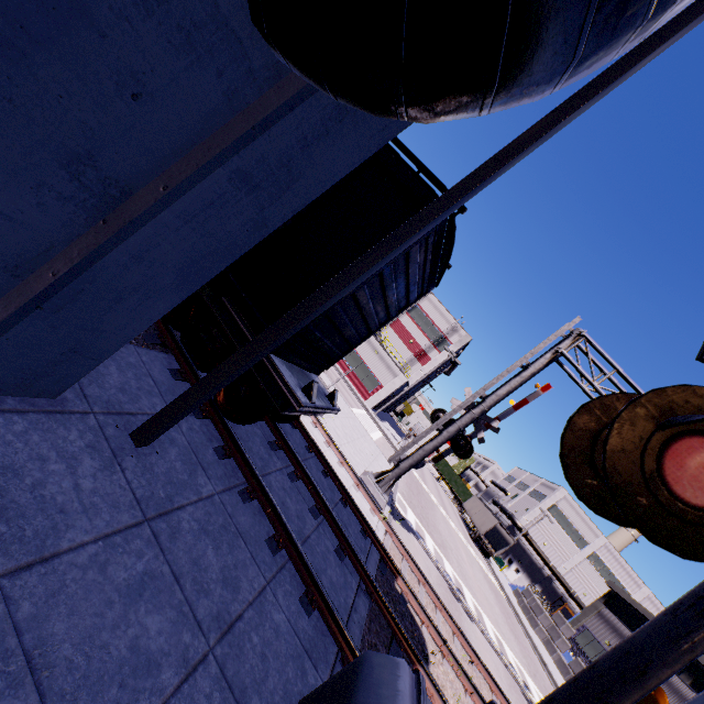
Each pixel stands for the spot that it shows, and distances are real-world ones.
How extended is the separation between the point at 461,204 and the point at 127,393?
4.54m

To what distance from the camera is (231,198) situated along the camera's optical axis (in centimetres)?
272

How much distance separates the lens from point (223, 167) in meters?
2.46

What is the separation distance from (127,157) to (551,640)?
4152cm

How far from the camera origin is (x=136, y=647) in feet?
8.35

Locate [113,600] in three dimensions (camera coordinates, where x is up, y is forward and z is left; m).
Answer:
(-1.85, 2.62, 1.77)

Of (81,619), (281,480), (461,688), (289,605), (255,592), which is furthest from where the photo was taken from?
(461,688)

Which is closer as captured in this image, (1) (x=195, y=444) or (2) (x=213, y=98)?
(2) (x=213, y=98)

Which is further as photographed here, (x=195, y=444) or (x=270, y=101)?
(x=195, y=444)

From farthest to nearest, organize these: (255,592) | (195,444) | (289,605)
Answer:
(195,444) > (289,605) > (255,592)

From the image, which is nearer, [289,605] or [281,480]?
[289,605]

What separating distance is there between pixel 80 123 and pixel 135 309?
1466 mm

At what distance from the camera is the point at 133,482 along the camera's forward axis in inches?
138

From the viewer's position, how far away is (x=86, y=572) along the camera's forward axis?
8.47 ft

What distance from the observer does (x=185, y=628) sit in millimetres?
2961

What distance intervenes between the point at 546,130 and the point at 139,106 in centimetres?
385

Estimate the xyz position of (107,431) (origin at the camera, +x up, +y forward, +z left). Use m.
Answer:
(-0.83, 3.64, 2.53)

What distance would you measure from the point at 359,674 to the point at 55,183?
3302 mm

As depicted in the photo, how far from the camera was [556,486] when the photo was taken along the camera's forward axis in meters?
56.1

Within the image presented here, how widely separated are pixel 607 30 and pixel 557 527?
65543mm

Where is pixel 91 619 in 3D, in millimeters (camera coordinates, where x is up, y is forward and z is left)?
(-1837, 2414, 1784)

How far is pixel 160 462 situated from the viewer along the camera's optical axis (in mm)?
4020

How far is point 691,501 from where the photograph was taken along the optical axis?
1532 mm
